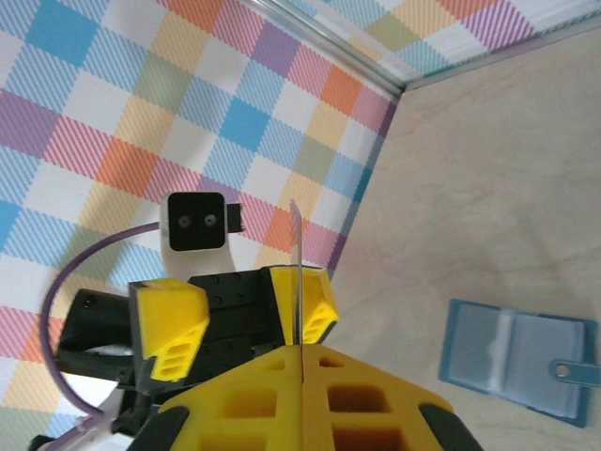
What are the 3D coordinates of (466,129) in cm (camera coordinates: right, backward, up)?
(29.1, -62.9, 16.7)

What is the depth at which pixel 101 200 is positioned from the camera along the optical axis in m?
0.682

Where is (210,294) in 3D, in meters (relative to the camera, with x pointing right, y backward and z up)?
(-0.058, -0.249, -0.046)

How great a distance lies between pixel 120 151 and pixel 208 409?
71.8cm

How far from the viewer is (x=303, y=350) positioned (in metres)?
0.085

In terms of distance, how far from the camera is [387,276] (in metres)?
0.667

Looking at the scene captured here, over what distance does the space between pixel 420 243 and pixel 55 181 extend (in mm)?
647

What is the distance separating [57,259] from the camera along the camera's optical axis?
66.3cm

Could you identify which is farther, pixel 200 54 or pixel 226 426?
pixel 200 54

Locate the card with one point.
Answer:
(297,268)

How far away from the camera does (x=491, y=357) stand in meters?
0.431

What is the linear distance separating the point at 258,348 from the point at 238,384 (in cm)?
19.5

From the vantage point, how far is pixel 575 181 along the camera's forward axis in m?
0.438

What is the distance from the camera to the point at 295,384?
0.230 ft

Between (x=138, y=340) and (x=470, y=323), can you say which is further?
(x=470, y=323)

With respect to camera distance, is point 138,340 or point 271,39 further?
point 271,39

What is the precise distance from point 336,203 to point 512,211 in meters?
0.434

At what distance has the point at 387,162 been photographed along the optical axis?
2.616 ft
